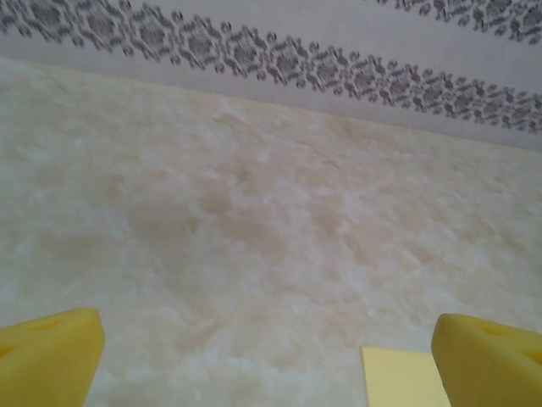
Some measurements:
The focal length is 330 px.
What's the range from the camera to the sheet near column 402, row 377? 12.3 inches
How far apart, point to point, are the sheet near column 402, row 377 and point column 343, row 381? 2.4 inches
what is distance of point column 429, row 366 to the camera 12.8 inches
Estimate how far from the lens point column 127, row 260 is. 12.3 inches
